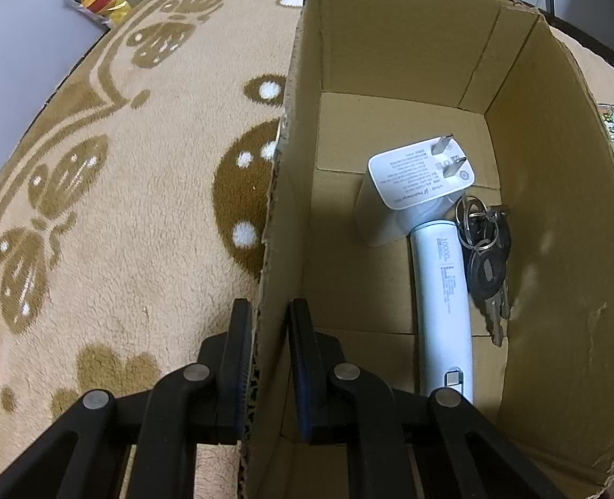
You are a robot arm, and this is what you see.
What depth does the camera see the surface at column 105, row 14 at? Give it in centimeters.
around 69.9 centimeters
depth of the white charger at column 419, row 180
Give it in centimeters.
around 14.1 centimeters
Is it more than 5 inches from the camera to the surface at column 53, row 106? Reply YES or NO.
YES
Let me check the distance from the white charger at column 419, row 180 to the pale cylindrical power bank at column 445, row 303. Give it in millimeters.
around 64 millimeters
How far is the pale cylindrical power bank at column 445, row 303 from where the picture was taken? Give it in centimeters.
around 15.8 centimeters
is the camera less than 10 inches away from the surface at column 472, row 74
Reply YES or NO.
YES
